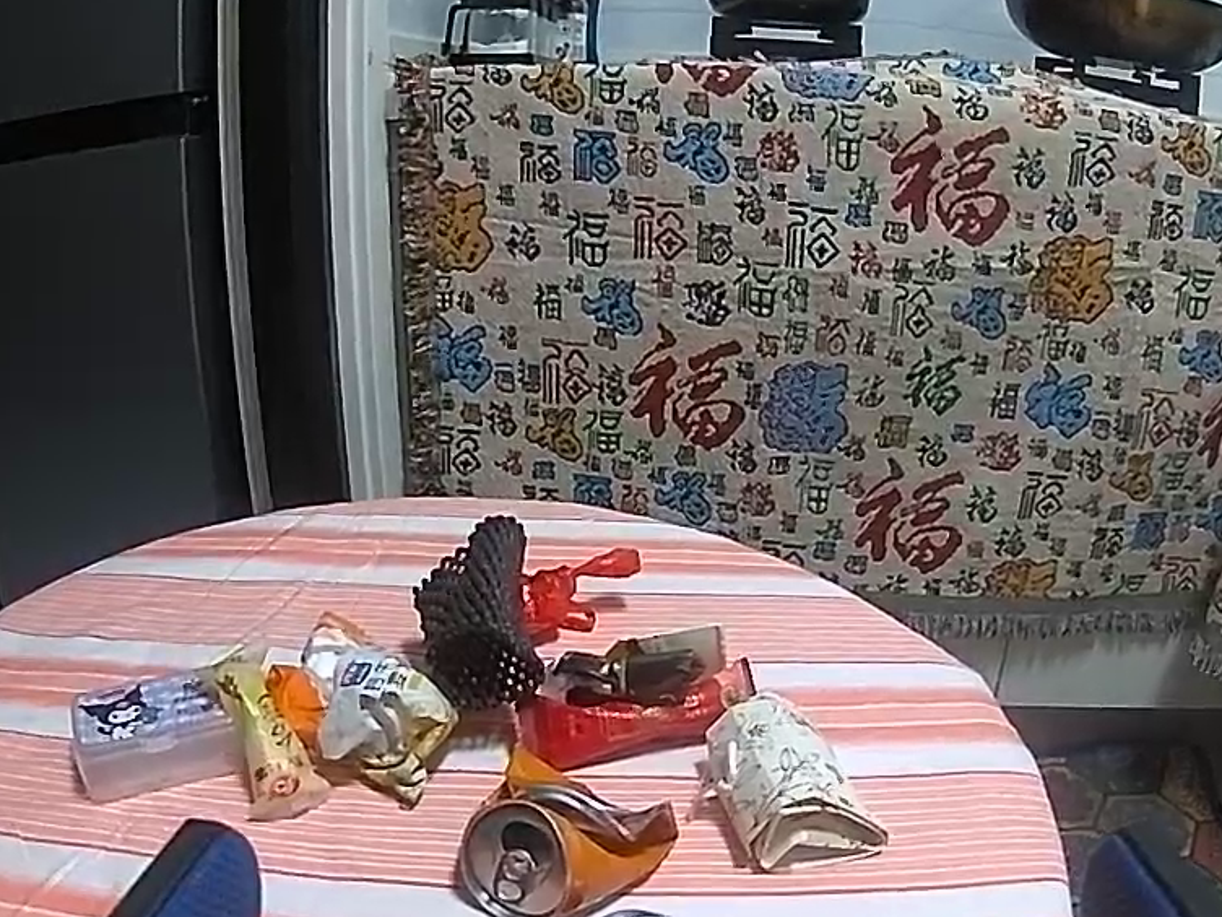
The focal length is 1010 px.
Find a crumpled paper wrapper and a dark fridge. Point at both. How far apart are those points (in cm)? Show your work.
Crumpled paper wrapper: at (785, 779), depth ≈ 40.5 cm
Dark fridge: at (34, 54), depth ≈ 88.9 cm
Offset across the image ≈ 102.5 cm
Depth offset = 88.9 − 40.5 = 48.4 cm
Distance = √(offset across the image² + depth offset²) = √(102.5² + 48.4²) = 113.4 cm
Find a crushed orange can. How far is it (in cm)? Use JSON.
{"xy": [554, 843], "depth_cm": 35.9}
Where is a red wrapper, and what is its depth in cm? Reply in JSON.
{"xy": [628, 716], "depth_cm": 46.1}
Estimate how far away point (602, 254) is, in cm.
94.1
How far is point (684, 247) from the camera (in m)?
0.930
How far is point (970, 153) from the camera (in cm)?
86.0
